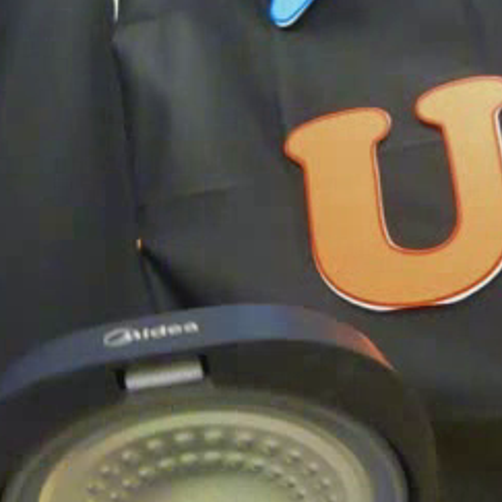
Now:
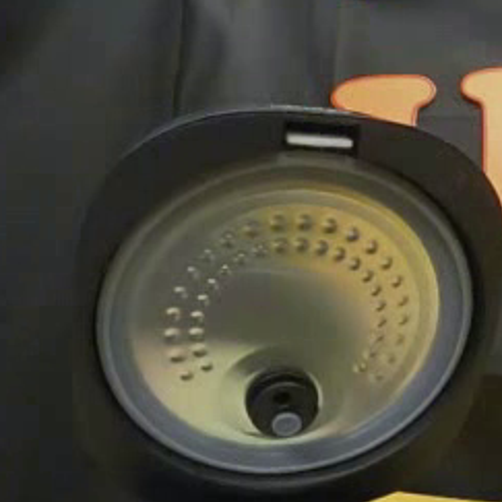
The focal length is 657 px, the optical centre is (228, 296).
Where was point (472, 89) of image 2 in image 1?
[428, 112]
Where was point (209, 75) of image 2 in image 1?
[159, 144]
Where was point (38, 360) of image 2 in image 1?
hidden
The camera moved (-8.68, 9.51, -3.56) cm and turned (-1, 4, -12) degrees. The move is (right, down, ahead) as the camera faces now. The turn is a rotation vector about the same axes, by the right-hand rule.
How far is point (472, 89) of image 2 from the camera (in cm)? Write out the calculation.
Match in image 1: (428, 112)
Lens distortion: too large to triangulate
Estimated depth ≈ 79.8 cm
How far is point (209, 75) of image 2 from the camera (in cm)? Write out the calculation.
Match in image 1: (159, 144)
Lens distortion: too large to triangulate
Estimated depth ≈ 101.4 cm
